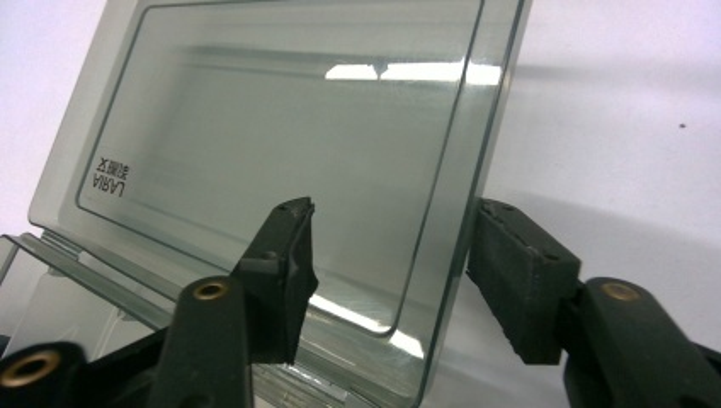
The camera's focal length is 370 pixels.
the point at (36, 73) or the point at (575, 92) nearer to camera Answer: That's the point at (575, 92).
Tell me the distance from the camera to the point at (516, 92). I need it in cm. Answer: Maybe 13.4 centimetres.
Measure how far the point at (28, 160) and the point at (36, 73) are from each other. I need it in cm. Answer: Roughly 7.9 centimetres.
How far back from the lens is the point at (677, 225)? I need it in cm. Answer: The camera is 10.6 centimetres from the point at (677, 225).
